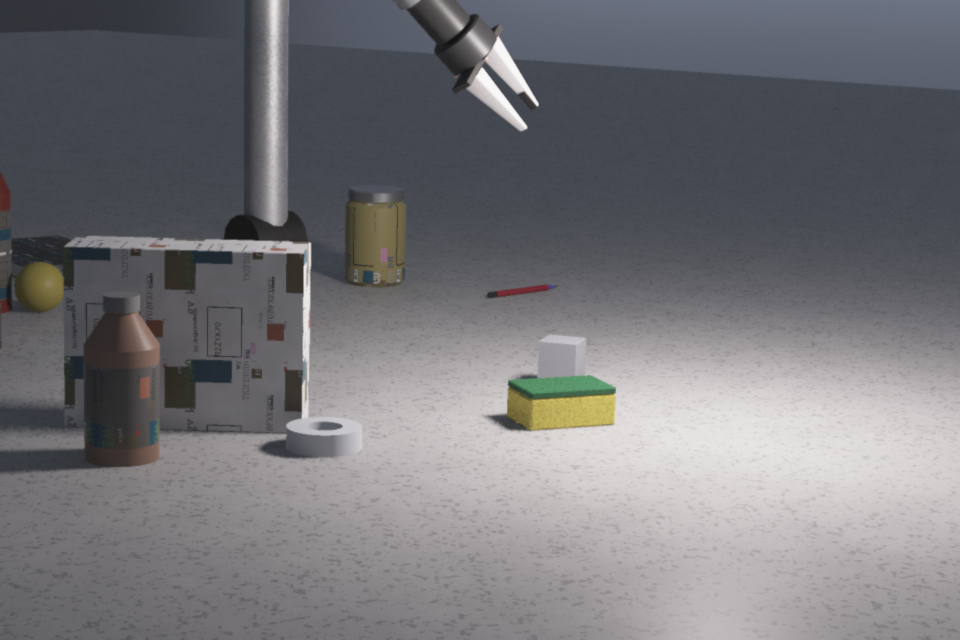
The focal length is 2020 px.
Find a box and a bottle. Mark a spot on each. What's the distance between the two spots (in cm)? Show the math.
Box: at (201, 325), depth ≈ 175.1 cm
Bottle: at (121, 386), depth ≈ 163.2 cm
Gap in the image plane ≈ 6.9 cm
Depth gap = 175.1 - 163.2 = 11.9 cm
Distance = sqrt(gap in the image plane^2 + depth gap^2) = sqrt(6.9^2 + 11.9^2) = 13.8 cm
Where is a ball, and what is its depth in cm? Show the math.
Location: (39, 286)
Edge pixels: (38, 262), (38, 311)
Size in pixels = 311 - 262 = 49 px
Actual size ≈ 5.5 cm
Distance = focal length * actual size / size in pixels = 2020 * 5.5 / 49 = 226.7 cm
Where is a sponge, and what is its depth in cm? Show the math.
Location: (561, 402)
Edge pixels: (507, 406), (615, 399)
Size in pixels = sqrt((615 - 507)^2 + (406 - 399)^2) = 108 px
Actual size ≈ 9.8 cm
Distance = focal length * actual size / size in pixels = 2020 * 9.8 / 108 = 183.3 cm
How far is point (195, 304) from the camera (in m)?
1.747
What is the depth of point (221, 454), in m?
1.693
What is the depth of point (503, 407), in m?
1.891
